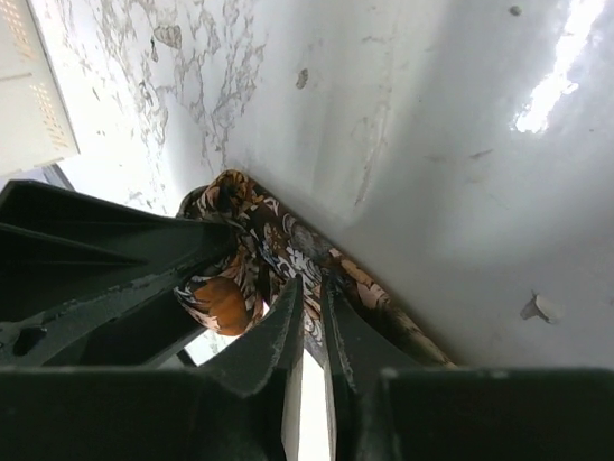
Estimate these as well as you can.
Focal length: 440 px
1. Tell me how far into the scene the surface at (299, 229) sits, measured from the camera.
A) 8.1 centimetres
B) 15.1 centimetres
B
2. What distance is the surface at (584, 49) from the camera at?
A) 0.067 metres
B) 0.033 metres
A
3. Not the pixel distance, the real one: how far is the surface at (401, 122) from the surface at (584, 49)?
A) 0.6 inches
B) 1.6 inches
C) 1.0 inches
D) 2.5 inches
B
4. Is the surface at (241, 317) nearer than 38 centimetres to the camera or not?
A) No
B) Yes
B
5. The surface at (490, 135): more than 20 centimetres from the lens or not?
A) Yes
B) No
B
